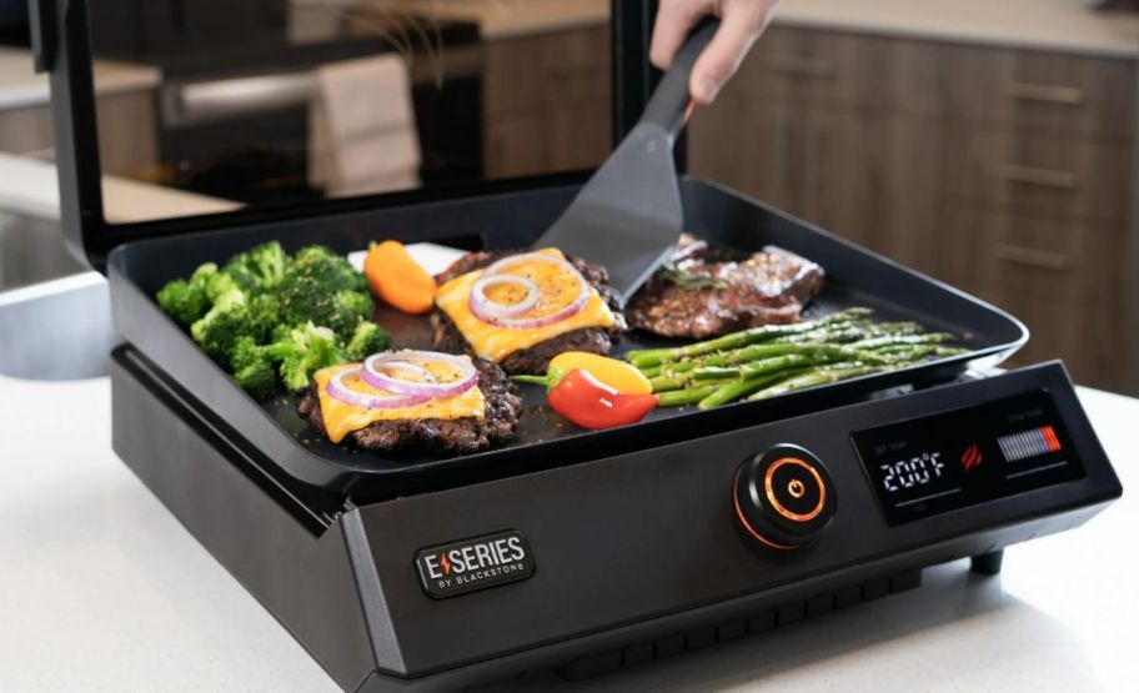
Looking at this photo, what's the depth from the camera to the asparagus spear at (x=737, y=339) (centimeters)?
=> About 136.5 centimeters from the camera.
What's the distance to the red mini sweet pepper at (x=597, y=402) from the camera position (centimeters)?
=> That's 125.5 centimeters.
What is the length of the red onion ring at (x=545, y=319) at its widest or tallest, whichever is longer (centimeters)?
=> Roughly 7.0 centimeters at its longest.
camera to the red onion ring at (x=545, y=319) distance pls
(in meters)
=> 1.371 meters from the camera.
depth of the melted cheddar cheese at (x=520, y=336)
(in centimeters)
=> Depth: 136.3 centimeters.
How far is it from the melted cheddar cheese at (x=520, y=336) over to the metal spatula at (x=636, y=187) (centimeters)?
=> They're about 20.1 centimeters apart.
